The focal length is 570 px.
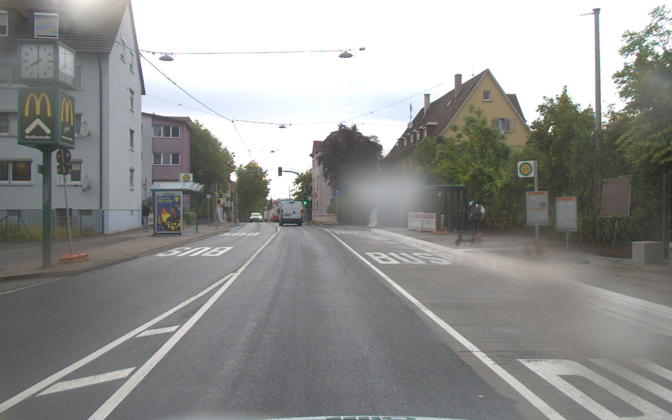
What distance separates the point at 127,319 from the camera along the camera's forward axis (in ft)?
26.6

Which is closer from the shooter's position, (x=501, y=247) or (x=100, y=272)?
(x=100, y=272)

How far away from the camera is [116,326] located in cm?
771

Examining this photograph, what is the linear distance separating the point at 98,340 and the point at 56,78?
30.3ft

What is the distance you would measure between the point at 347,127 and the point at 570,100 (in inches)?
1822

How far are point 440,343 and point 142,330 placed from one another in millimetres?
3778

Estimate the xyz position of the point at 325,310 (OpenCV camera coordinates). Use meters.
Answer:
(-0.25, 1.52, 8.70)

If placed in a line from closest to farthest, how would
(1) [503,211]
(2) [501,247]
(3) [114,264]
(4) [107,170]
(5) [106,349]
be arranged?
1. (5) [106,349]
2. (3) [114,264]
3. (2) [501,247]
4. (1) [503,211]
5. (4) [107,170]

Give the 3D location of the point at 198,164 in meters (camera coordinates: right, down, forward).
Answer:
(-17.52, -4.90, 69.20)

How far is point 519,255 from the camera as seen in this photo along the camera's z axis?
643 inches

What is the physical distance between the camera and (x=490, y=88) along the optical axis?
176 ft

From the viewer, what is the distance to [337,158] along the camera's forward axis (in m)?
67.8

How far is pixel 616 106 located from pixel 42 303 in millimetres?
18790

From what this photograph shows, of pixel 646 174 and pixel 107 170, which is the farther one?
pixel 107 170

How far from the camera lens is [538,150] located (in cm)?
2490

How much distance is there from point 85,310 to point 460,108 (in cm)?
4800

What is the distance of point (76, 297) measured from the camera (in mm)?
10166

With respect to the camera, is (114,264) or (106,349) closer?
(106,349)

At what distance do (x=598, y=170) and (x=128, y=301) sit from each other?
16.8 m

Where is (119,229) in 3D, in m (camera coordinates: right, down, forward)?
(-13.79, 1.35, 35.10)

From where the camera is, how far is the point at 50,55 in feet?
43.3

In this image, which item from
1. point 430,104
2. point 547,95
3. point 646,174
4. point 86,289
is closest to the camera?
point 86,289

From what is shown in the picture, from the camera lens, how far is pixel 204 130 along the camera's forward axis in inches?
2593
